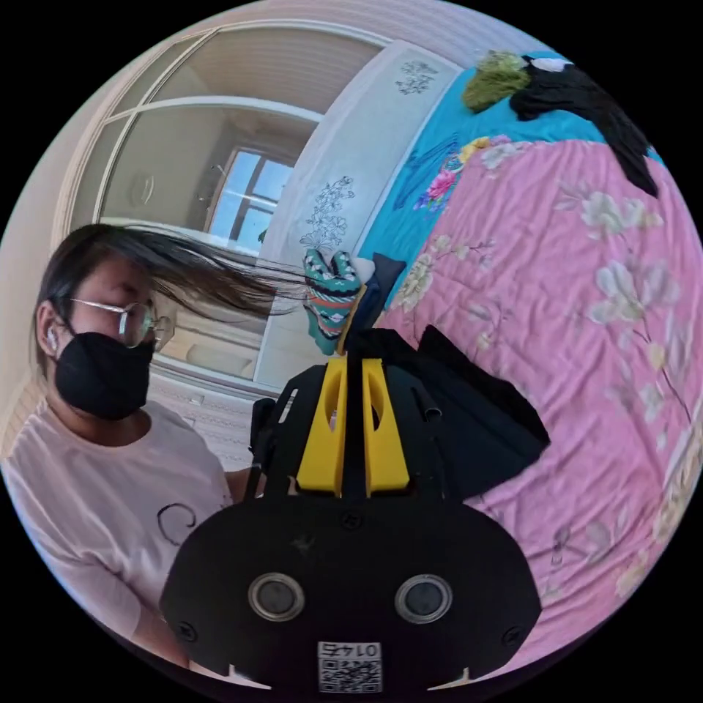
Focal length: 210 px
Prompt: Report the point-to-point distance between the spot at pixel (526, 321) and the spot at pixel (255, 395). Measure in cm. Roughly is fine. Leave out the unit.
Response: 206

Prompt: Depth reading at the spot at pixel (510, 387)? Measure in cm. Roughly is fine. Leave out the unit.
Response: 29

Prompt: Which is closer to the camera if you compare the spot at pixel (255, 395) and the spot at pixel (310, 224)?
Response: spot at pixel (310, 224)

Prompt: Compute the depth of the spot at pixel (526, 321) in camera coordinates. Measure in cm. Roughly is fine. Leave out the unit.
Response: 29

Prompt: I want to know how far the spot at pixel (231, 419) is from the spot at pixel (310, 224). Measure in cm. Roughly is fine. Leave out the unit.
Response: 167

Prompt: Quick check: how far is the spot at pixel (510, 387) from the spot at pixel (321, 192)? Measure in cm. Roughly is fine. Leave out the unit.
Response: 128

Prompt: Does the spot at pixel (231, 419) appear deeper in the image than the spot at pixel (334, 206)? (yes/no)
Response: yes

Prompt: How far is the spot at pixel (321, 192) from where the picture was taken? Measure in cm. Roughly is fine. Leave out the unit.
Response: 95

